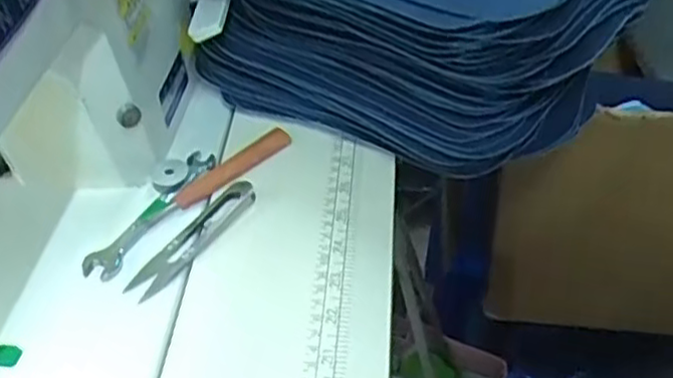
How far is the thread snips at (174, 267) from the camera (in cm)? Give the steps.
Opposite edges: (128, 291), (246, 180)
Actual span parallel to the image plane: about 10.3 cm
Span in the image = sqrt((246 - 128)^2 + (291 - 180)^2) = 162 px
Focal length: about 700 px
Depth = focal length * actual span / span in the image = 700 * 10.3 / 162 = 44.5 cm
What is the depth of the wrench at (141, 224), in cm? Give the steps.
Opposite edges: (198, 150), (85, 277)
Actual span parallel to the image plane: about 11.4 cm
Span in the image = sqrt((198 - 85)^2 + (277 - 150)^2) = 170 px
Depth = focal length * actual span / span in the image = 700 * 11.4 / 170 = 46.9 cm
